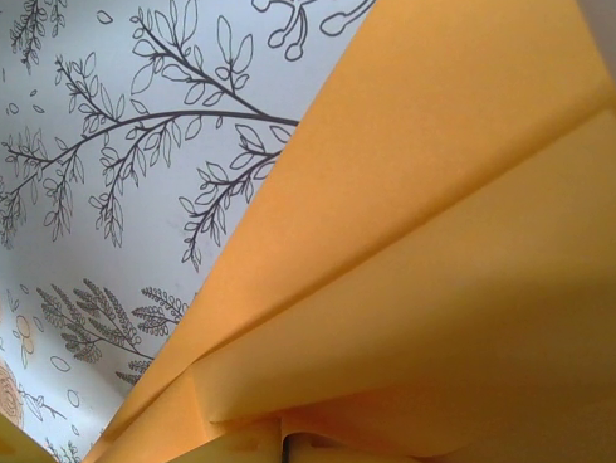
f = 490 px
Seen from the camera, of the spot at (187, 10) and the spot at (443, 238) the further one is the spot at (187, 10).
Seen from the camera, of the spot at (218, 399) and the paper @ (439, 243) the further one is the spot at (218, 399).
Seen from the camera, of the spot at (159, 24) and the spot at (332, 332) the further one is the spot at (159, 24).
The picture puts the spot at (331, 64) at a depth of 76 mm.
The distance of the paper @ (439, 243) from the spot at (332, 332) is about 21 mm.
